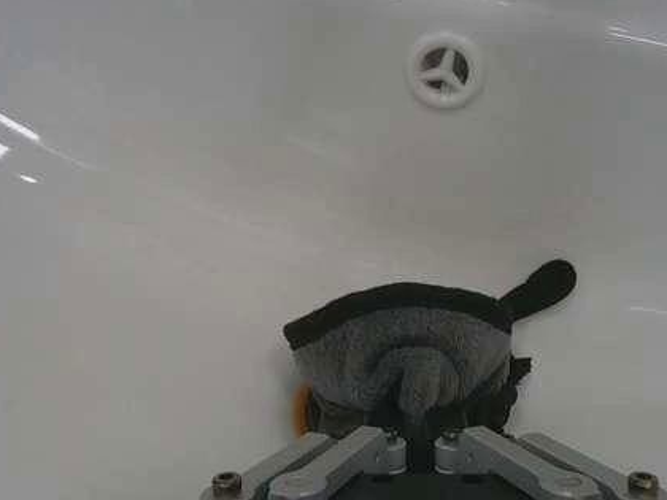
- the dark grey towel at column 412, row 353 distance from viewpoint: 19 centimetres
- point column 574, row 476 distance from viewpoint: 13 centimetres
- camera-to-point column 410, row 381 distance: 19 centimetres
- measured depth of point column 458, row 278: 27 centimetres
